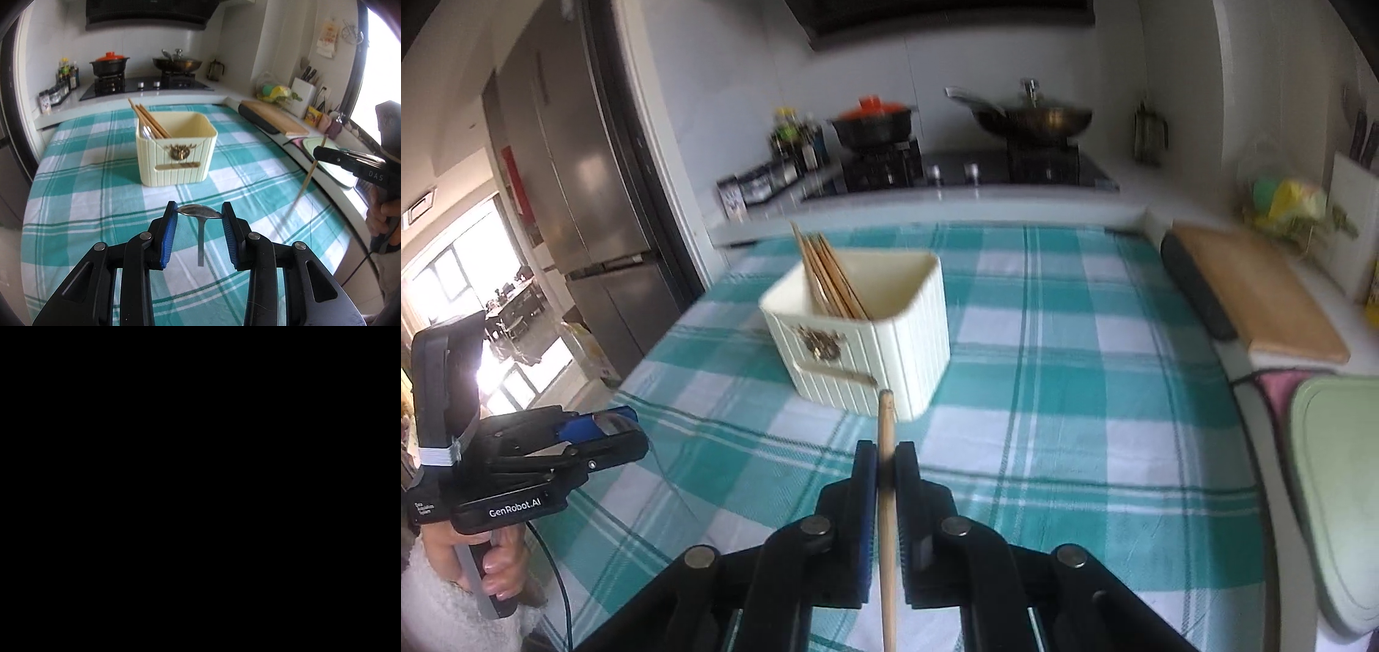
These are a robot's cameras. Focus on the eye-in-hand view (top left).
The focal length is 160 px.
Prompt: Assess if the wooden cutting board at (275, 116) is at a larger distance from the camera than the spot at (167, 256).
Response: Yes

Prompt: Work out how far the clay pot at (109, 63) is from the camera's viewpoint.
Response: Around 611 millimetres

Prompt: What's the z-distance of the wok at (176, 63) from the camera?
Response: Around 741 millimetres

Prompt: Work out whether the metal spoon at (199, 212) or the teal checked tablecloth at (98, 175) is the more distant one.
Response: The teal checked tablecloth

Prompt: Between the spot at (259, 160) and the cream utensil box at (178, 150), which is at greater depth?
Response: The spot at (259, 160)

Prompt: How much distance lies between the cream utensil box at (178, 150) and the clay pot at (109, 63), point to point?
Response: Around 753 millimetres

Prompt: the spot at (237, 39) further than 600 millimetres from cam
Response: Yes

